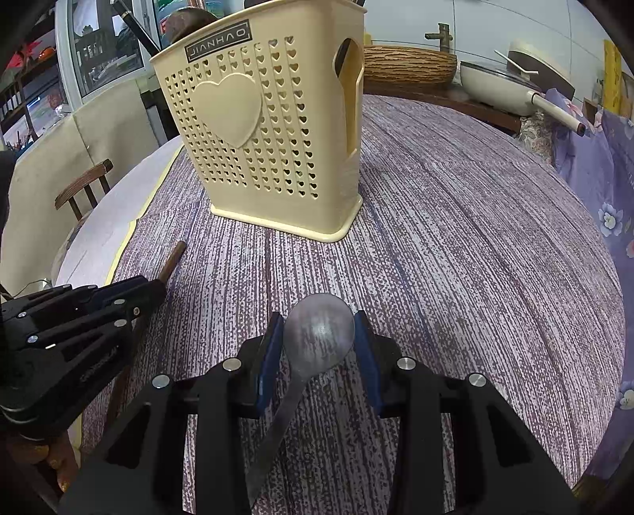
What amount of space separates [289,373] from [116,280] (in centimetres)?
18.5

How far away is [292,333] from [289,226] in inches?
3.51

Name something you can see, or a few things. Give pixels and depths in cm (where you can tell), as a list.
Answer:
- wicker bowl (408, 63): 50.4 cm
- cream pan (503, 91)
- brown chopstick (174, 258): 17.3 cm
- metal spoon (319, 341): 11.1 cm
- cream perforated utensil holder (270, 118): 11.6 cm

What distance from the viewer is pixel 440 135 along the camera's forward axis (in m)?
0.300

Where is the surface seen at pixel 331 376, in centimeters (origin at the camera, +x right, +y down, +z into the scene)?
(0.7, 6.0, 11.1)

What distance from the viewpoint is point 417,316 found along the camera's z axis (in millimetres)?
127

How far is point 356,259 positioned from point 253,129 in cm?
10.4

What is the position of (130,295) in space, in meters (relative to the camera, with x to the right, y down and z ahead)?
(-0.109, 0.023, 0.110)

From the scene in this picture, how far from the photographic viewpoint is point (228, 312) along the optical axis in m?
0.140

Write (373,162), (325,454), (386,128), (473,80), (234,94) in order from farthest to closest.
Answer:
(473,80), (386,128), (373,162), (234,94), (325,454)

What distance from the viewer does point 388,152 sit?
257 mm

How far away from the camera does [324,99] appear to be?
9.9cm

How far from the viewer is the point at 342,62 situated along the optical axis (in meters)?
0.090

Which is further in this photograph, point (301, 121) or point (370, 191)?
point (370, 191)

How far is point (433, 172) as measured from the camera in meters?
0.226

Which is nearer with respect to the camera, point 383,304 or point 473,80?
point 383,304

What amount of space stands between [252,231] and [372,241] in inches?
3.67

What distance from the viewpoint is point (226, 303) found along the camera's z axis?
5.70 inches
